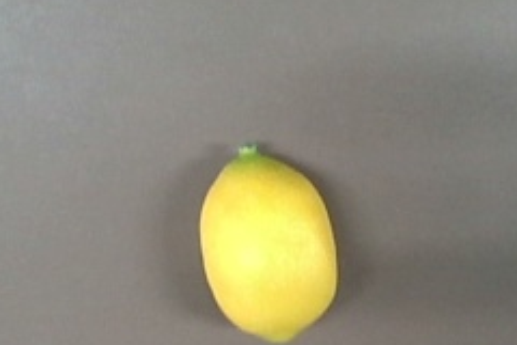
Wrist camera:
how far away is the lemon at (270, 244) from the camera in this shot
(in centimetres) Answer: 37.2
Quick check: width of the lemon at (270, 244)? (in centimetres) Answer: 6.3
